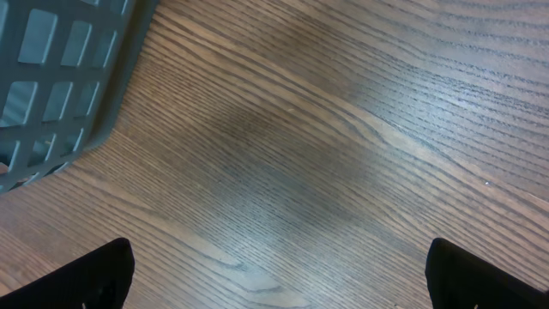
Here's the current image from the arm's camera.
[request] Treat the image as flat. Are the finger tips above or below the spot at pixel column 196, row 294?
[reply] above
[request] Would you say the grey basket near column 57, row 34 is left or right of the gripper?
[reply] left
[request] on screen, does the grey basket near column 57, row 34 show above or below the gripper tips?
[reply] above
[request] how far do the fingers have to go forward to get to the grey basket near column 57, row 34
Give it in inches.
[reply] 3.1
